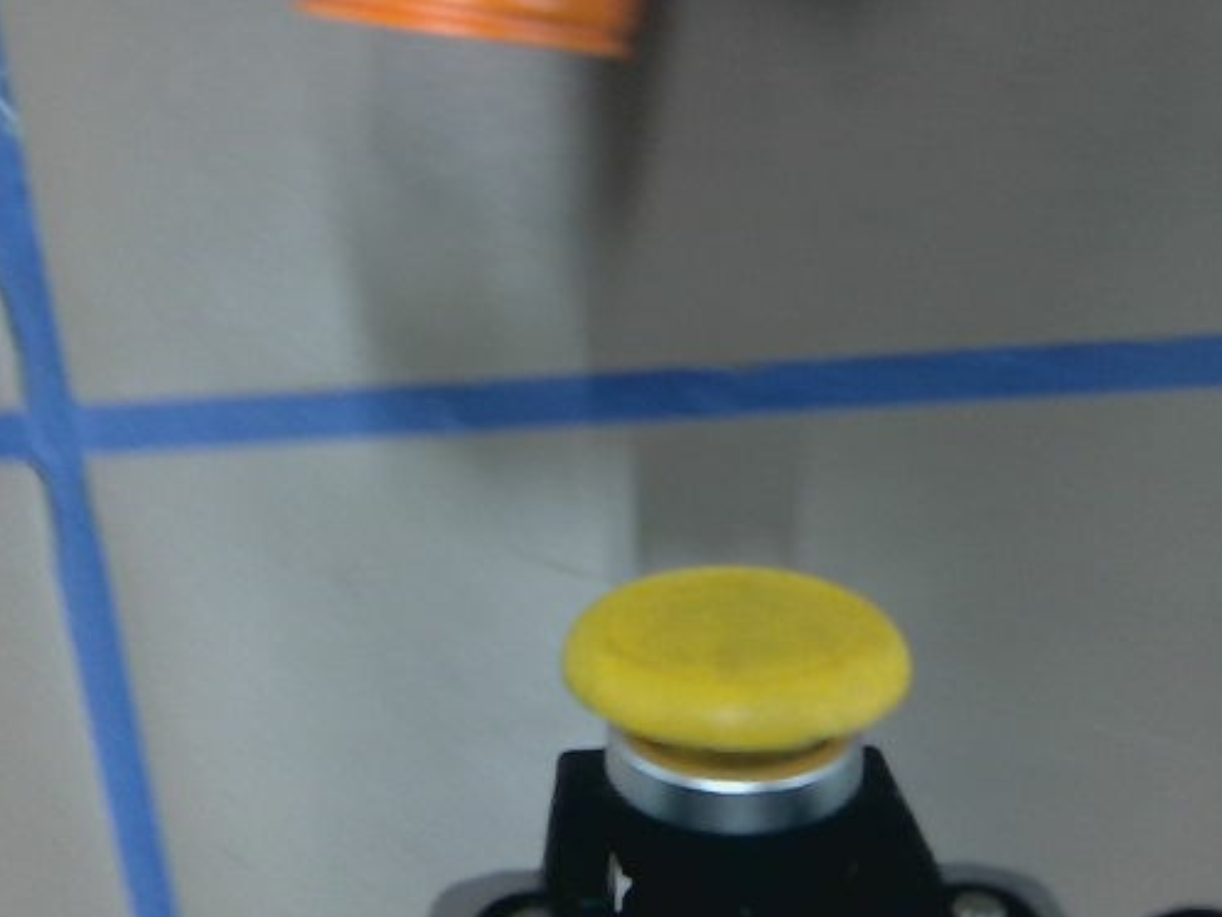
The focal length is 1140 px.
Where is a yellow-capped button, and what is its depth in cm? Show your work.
Pixel: (724, 657)
Opposite edges: (566, 661), (908, 661)
Apparent size = 908 - 566 = 342 px
Actual size ~ 4.3 cm
Depth = focal length * actual size / apparent size = 1140 * 4.3 / 342 = 14.3 cm
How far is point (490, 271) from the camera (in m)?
0.198
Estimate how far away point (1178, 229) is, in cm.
19.8
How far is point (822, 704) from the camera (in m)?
0.132
